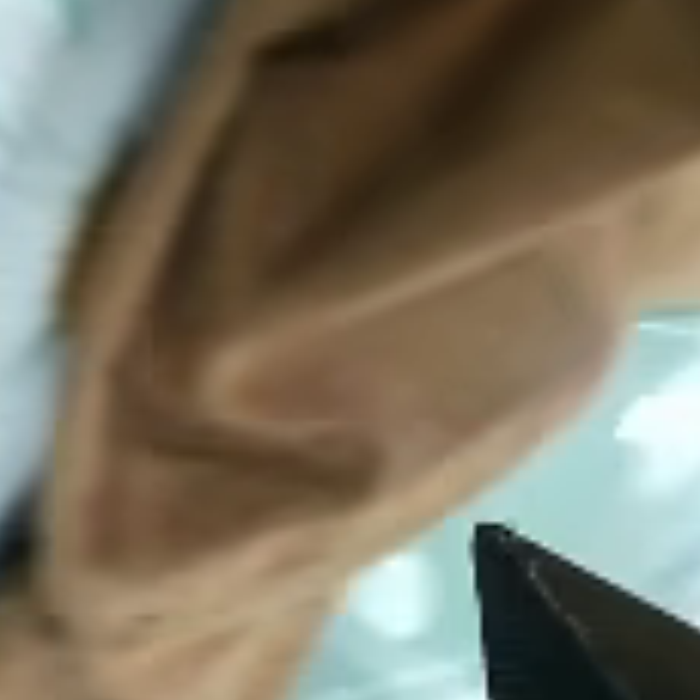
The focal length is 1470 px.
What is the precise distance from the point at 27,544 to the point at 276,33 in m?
0.090

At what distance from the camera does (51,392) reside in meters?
0.213

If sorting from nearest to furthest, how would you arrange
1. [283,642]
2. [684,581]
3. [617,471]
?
[283,642], [617,471], [684,581]

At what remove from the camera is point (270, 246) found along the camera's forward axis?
22.2cm

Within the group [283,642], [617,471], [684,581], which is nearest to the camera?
[283,642]

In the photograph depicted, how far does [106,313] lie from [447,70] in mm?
64

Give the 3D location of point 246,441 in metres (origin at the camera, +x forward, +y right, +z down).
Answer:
(0.244, -0.017, 0.015)

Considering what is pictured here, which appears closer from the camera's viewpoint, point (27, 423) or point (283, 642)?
point (27, 423)

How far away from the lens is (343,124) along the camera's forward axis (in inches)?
8.71

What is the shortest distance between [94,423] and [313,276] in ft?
0.132

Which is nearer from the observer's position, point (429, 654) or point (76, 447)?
point (76, 447)

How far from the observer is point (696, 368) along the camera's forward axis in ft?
1.457

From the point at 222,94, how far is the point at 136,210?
0.065ft

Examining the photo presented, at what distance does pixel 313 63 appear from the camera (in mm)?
213

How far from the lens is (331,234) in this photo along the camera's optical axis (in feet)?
0.734

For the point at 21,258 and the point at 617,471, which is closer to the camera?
the point at 21,258

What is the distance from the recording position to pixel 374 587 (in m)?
0.343

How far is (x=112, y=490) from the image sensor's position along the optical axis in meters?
0.232

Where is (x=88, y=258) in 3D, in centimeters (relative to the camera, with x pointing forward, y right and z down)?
(20.2, -3.7, -1.3)

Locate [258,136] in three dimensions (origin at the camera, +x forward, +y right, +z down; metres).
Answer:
(0.215, -0.013, -0.031)

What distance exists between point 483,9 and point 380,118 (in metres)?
0.022

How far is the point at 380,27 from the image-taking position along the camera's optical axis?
0.219 metres

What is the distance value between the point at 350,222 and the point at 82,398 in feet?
0.159
